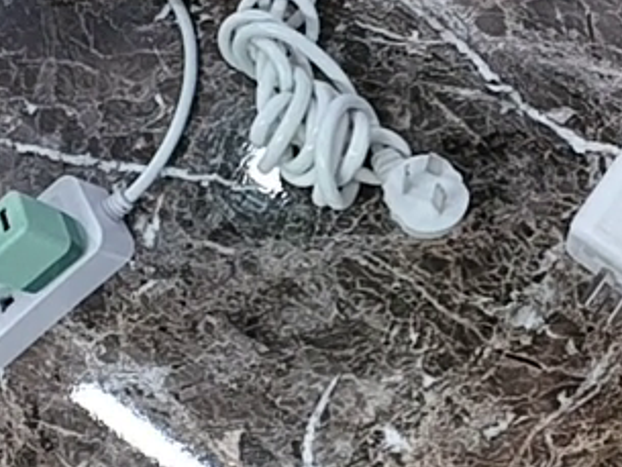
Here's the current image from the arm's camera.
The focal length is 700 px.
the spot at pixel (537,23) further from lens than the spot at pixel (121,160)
no
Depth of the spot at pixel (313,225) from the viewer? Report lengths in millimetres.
336
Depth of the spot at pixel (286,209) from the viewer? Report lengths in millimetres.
341
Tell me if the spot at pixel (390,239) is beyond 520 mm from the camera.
no
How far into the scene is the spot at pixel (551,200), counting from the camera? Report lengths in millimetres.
303
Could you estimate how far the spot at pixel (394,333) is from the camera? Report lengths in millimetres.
314
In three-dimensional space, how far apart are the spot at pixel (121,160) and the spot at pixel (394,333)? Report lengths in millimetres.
178
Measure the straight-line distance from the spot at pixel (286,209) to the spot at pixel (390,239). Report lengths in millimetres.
54
